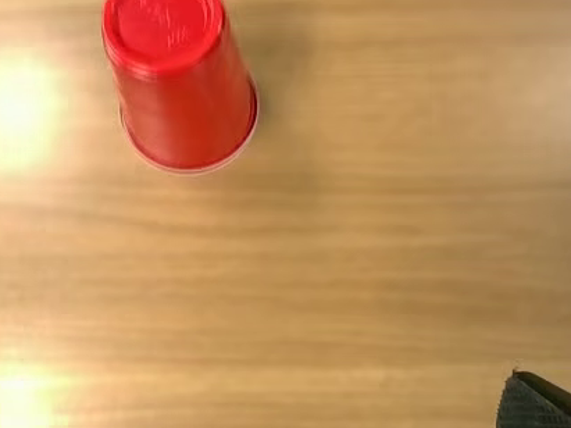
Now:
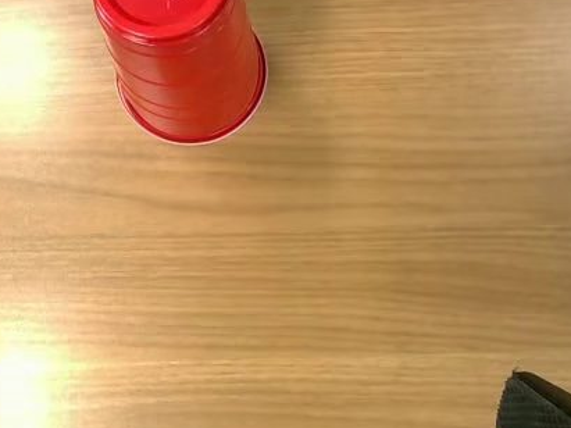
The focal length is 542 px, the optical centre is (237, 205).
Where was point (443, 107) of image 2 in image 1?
[421, 137]
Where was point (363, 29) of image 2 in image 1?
[345, 68]
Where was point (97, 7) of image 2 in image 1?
[106, 45]
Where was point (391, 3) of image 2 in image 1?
[370, 44]
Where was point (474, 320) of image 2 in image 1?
[455, 334]
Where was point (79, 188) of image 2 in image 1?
[84, 213]
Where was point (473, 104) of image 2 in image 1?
[447, 135]
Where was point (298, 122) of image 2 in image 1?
[287, 152]
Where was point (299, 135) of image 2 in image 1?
[288, 163]
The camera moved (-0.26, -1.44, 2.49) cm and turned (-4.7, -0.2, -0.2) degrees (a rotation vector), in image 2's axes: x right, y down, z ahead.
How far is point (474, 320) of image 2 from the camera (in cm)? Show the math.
Match in image 1: (455, 334)
Lens distortion: small
With the camera's turn undone = (455, 334) rotated by (4.7, 0.2, 0.2) degrees = (453, 289)
Disparity in y = 289 − 320 = -31 px
Pixels from centre = 289 − 205 = 84 px
Depth = (focal length × move down − pixels from centre × move ahead) / disparity = (542 × (-1.44) − 84 × 2.49) / (-31) = (-780.48 − 209.16) / (-31) = -989.64 / (-31) = 31.9 cm
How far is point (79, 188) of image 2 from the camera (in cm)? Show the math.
Match in image 1: (84, 213)
Lens distortion: small
With the camera's turn undone = (84, 213) rotated by (4.7, 0.2, 0.2) degrees = (86, 168)
Disparity in y = 168 − 188 = -20 px
Pixels from centre = 168 − 205 = -37 px
Depth = (focal length × move down − pixels from centre × move ahead) / disparity = (542 × (-1.44) − (-37) × 2.49) / (-20) = (-780.48 − (-92.13)) / (-20) = -688.35 / (-20) = 34.4 cm
